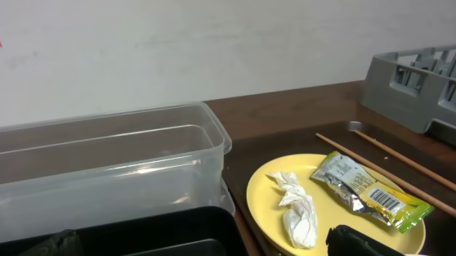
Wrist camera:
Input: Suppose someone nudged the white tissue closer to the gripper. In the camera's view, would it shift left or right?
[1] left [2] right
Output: [1] left
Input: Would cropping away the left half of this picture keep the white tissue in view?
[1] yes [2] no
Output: [1] yes
